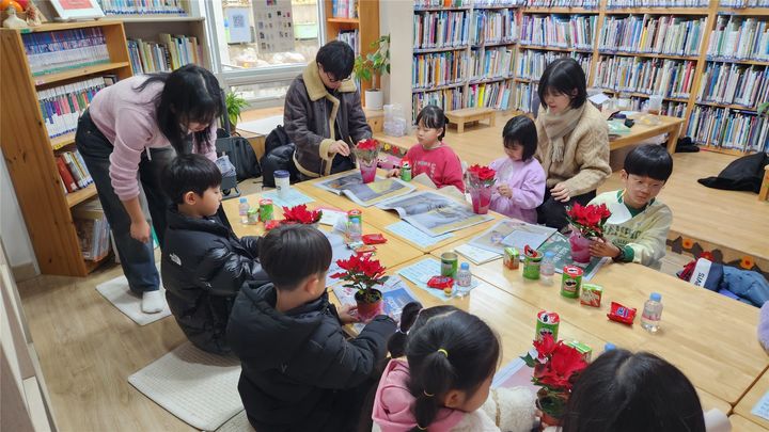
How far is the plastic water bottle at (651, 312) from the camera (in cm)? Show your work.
Endpoints: (656, 292), (648, 331)
Real size: about 11.7 cm
Size in pixels = sqrt((656 - 648)^2 + (331 - 292)^2) = 40 px
Focal length: about 480 px
Depth = focal length * real size / size in pixels = 480 * 11.7 / 40 = 140.4 cm
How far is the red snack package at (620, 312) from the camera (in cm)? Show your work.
Endpoints: (609, 309), (635, 318)
Real size: about 8.1 cm
Size in pixels = sqrt((635 - 609)^2 + (318 - 309)^2) = 28 px
Depth = focal length * real size / size in pixels = 480 * 8.1 / 28 = 138.9 cm
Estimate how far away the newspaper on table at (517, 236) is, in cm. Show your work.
Endpoints: (469, 242), (555, 230)
Real size: about 35.3 cm
Size in pixels = sqrt((555 - 469)^2 + (242 - 230)^2) = 87 px
Depth = focal length * real size / size in pixels = 480 * 35.3 / 87 = 194.8 cm
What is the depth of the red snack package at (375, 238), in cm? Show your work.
Endpoints: (361, 240), (386, 238)
Real size: about 9.9 cm
Size in pixels = sqrt((386 - 361)^2 + (240 - 238)^2) = 25 px
Depth = focal length * real size / size in pixels = 480 * 9.9 / 25 = 190.1 cm
